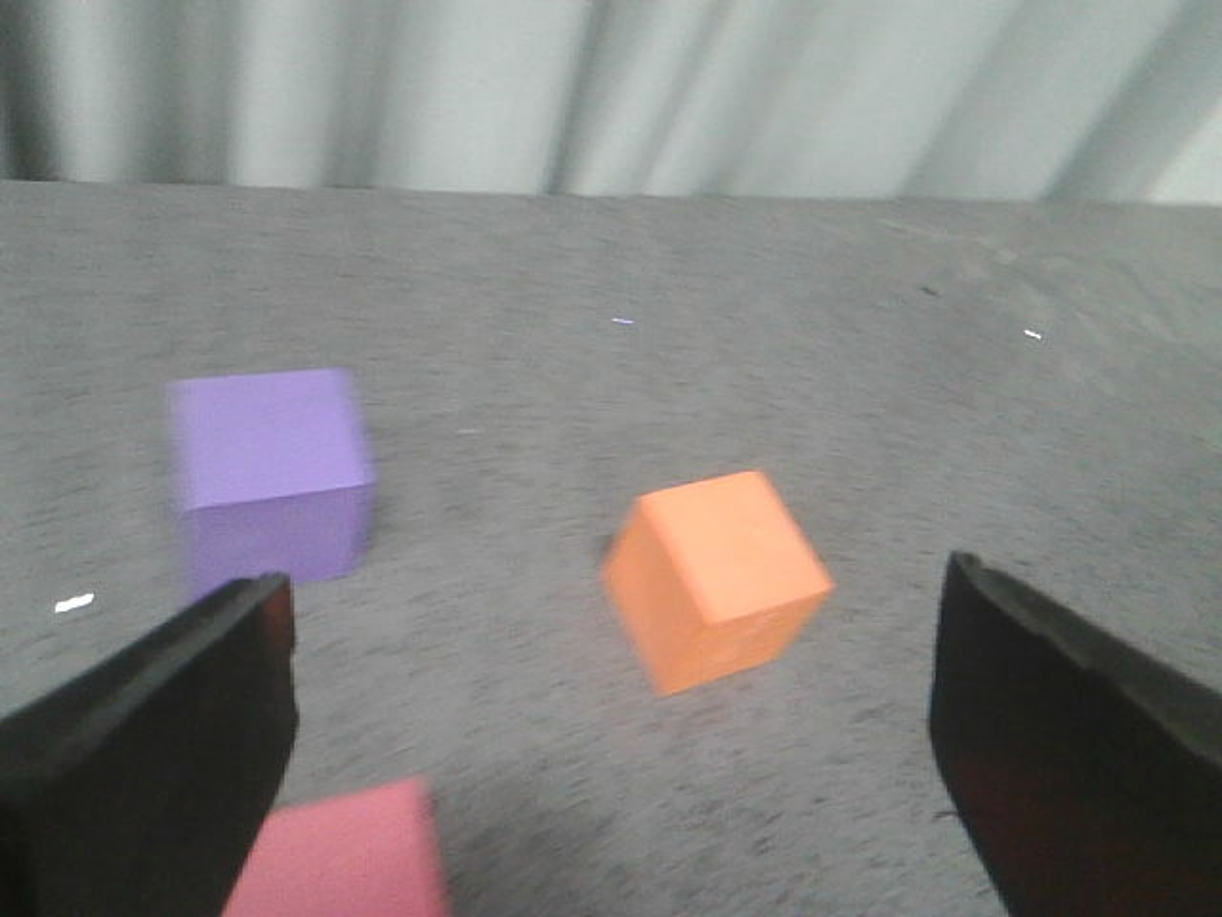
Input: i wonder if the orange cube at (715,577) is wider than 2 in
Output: Yep.
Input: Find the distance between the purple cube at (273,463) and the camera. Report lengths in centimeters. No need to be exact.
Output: 34 cm.
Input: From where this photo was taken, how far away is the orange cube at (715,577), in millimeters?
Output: 353 mm.
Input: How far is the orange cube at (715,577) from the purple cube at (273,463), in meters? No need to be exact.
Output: 0.17 m.
